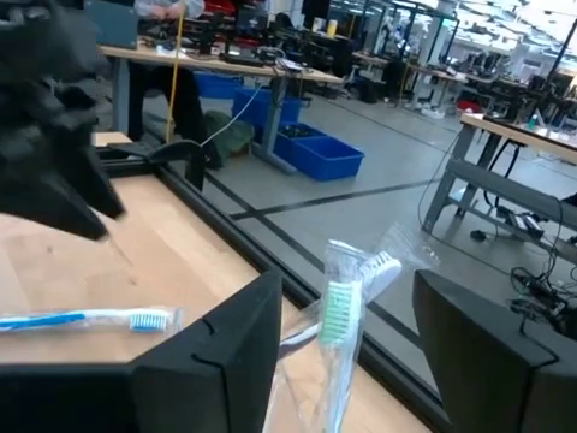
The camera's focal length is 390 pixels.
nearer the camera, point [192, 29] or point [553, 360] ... point [553, 360]
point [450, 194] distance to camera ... 2.64 m
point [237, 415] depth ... 0.07 m
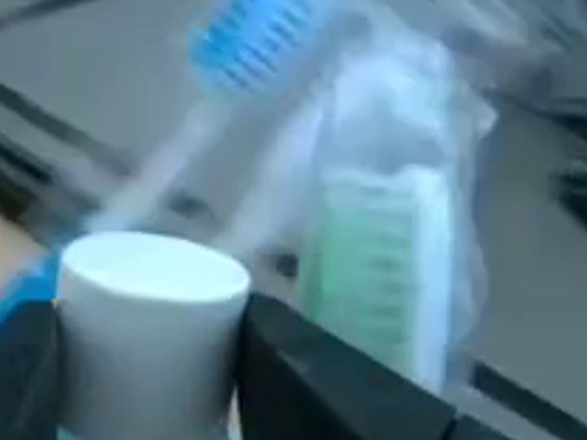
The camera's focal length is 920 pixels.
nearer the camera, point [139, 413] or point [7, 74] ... point [139, 413]
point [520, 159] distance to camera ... 2.36 m
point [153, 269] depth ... 0.10 m
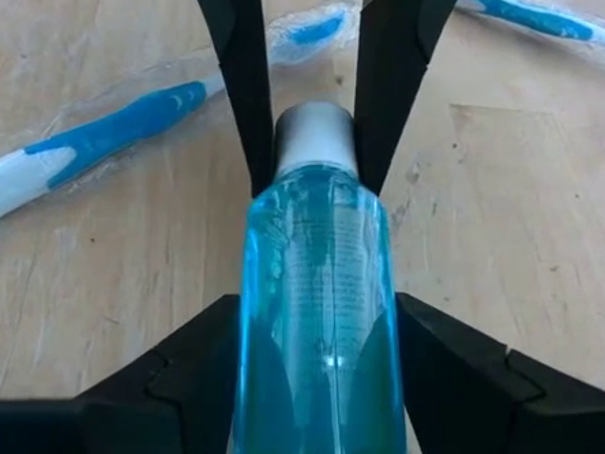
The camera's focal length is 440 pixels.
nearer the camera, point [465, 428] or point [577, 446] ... point [577, 446]
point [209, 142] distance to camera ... 0.15 m
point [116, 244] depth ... 0.12 m
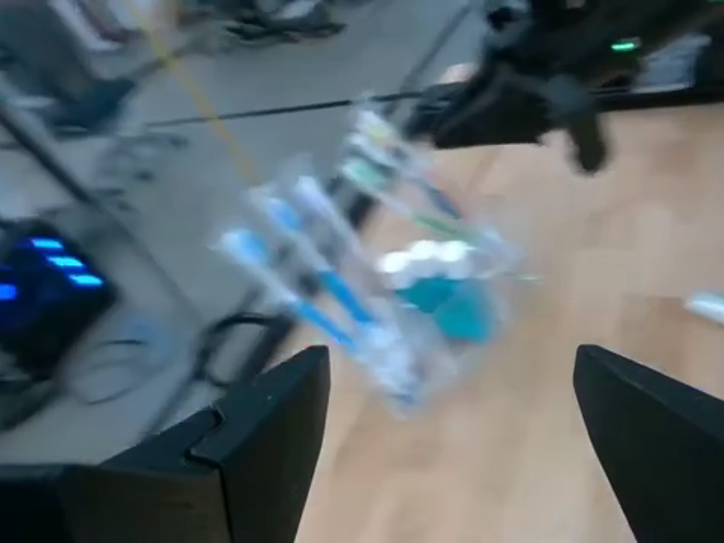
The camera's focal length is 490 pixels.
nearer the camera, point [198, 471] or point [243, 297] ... point [198, 471]
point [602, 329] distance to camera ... 0.36 m
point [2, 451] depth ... 1.94 m
